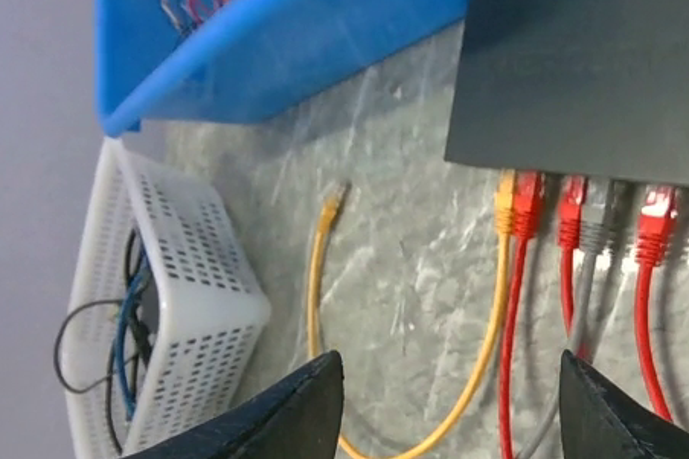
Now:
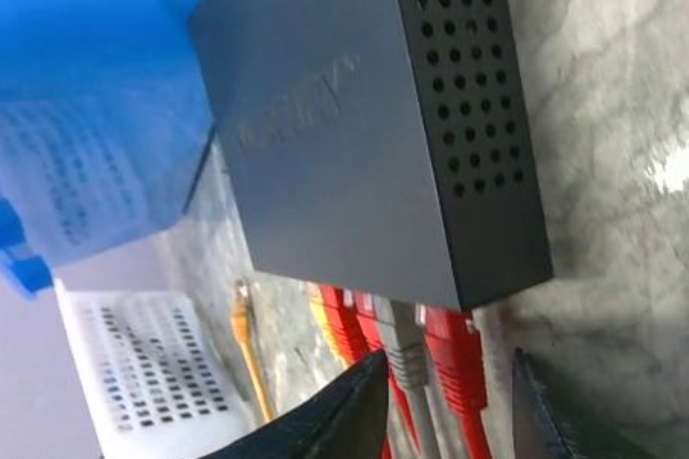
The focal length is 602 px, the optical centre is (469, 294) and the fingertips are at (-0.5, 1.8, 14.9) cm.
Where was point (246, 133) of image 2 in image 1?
[509, 64]
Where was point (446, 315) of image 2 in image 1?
[670, 201]
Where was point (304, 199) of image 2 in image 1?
[574, 113]
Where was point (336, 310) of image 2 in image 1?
[529, 197]
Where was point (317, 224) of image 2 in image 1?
[581, 131]
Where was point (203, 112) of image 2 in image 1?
[393, 41]
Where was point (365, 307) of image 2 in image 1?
[575, 194]
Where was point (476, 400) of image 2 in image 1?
[660, 259]
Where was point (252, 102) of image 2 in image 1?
[530, 47]
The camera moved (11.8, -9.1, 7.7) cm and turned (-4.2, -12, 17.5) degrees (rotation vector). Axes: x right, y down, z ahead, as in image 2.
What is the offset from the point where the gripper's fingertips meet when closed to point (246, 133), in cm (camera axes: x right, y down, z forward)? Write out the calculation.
Same point in image 1: (509, 64)
Lens distortion: small
Without the rotation = (509, 64) rotated by (4.2, 12, -17.5) degrees = (557, -15)
Shift in x = 557 - 246 = 311 px
Pixels from centre = 557 - 469 = 88 px
Depth = (focal length * move right - pixels from centre * move ahead) / shift = (602 * 11.8 - 88 * 7.7) / 311 = (7103.6 - 677.6) / 311 = 6426 / 311 = 20.7 cm
Right of the camera = (x - centre x) * depth / focal length = (246 - 469) * 20.7 / 602 = -7.7 cm
Down from the camera = (y - centre y) * depth / focal length = (133 - 294) * 20.7 / 602 = -5.5 cm
Offset = (right, down, depth) - fingertips = (-7.7, -5.5, 20.7) - (-0.5, 1.8, 14.9) = (-7.2, -7.3, 5.8) cm
If I closed now, would that point be between the fingertips? no
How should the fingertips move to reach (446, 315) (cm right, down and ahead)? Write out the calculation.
Same point in image 1: (670, 201)
Lens distortion: small
Without the rotation = (670, 201) rotated by (4.2, 12, -17.5) degrees = (776, 61)
Shift in x = 776 - 446 = 330 px
Pixels from centre = 776 - 469 = 307 px
Depth = (focal length * move right - pixels from centre * move ahead) / shift = (602 * 11.8 - 307 * 7.7) / 330 = (7103.6 - 2363.9) / 330 = 4739.7 / 330 = 14.4 cm
Right of the camera = (x - centre x) * depth / focal length = (446 - 469) * 14.4 / 602 = -0.6 cm
Down from the camera = (y - centre y) * depth / focal length = (315 - 294) * 14.4 / 602 = 0.5 cm
Offset = (right, down, depth) - fingertips = (-0.6, 0.5, 14.4) - (-0.5, 1.8, 14.9) = (-0.1, -1.3, -0.5) cm
If I closed now, would that point be between the fingertips? maybe
